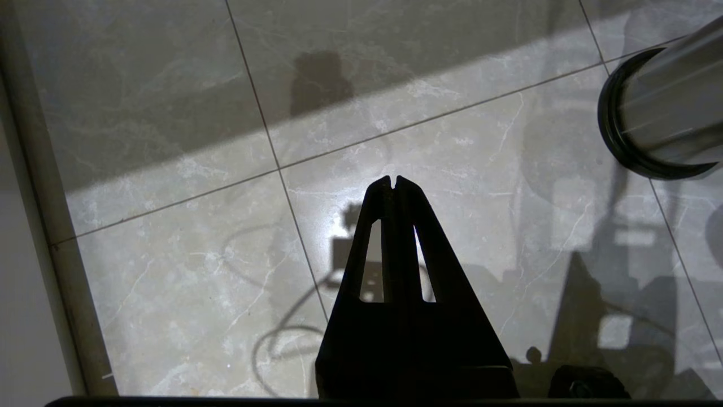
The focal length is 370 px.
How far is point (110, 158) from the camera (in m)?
0.657
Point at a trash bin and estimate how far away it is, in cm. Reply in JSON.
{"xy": [661, 95], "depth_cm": 54.0}
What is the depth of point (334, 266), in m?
0.632
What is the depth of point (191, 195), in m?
0.648
